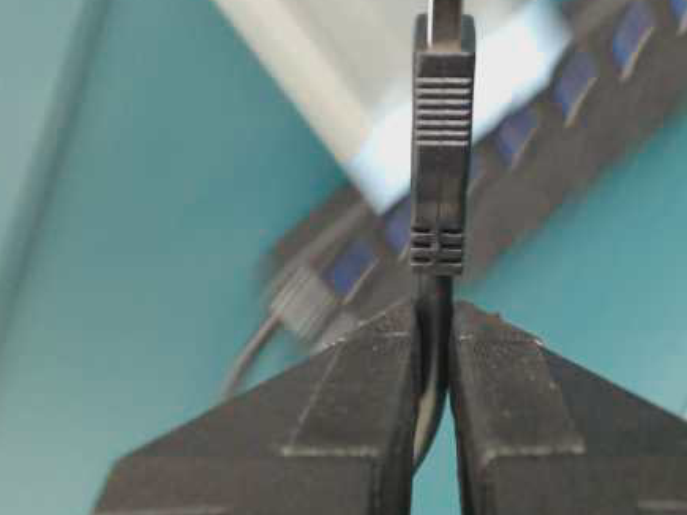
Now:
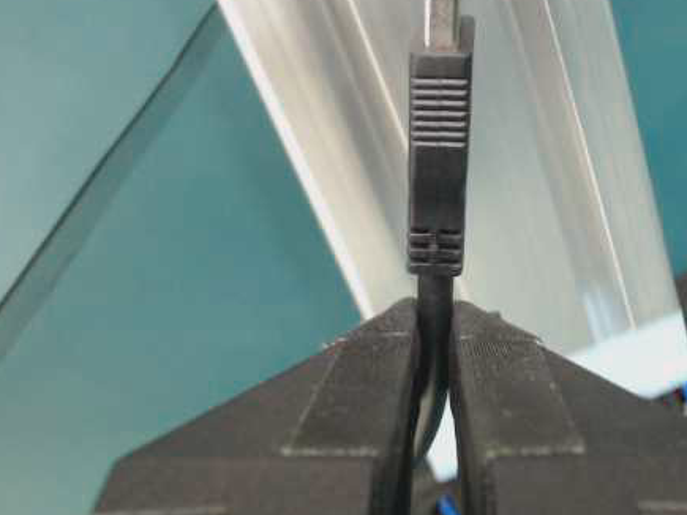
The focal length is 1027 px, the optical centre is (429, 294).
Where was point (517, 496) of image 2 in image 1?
on the gripper
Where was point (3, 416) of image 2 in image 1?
[65, 254]
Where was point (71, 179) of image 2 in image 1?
[62, 45]
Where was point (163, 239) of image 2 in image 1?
[140, 79]
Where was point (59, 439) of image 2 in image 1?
[110, 266]
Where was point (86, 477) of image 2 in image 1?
[139, 296]
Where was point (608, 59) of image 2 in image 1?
out of view
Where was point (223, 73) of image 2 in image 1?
out of view
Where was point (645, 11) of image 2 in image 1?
out of view
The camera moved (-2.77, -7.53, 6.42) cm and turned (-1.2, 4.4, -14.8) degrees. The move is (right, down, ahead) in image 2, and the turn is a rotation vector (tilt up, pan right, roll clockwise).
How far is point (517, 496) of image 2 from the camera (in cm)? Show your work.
In image 1: it moves with the camera, so can't triangulate
Depth: about 8.7 cm
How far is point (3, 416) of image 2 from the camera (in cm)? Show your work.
In image 1: (65, 254)
Lens distortion: small
Without the rotation = (65, 254) rotated by (1.2, -4.4, 14.8) degrees = (0, 126)
Disparity in y = 126 - 416 = -290 px
Pixels from centre = 126 - 294 = -168 px
Depth = (focal length * move down - pixels from centre * move ahead) / disparity = (1027 * (-7.53) - (-168) * 6.42) / (-290) = (-7733.31 - (-1078.56)) / (-290) = -6654.75 / (-290) = 22.9 cm
